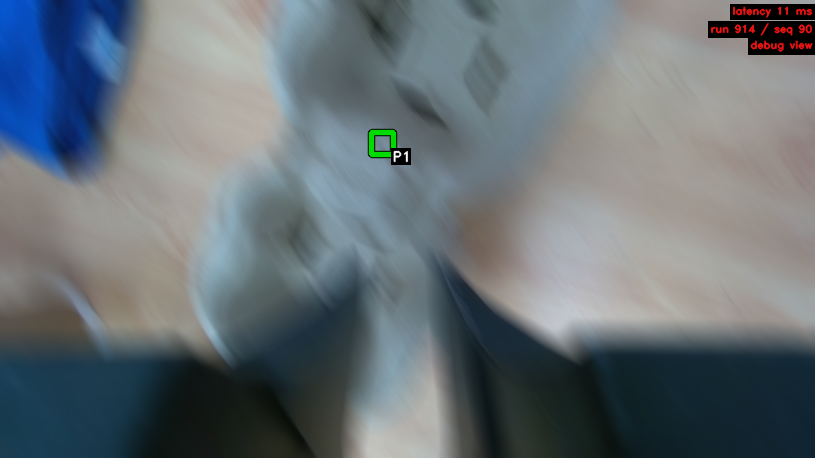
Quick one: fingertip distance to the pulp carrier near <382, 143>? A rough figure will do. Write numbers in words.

Two inches.

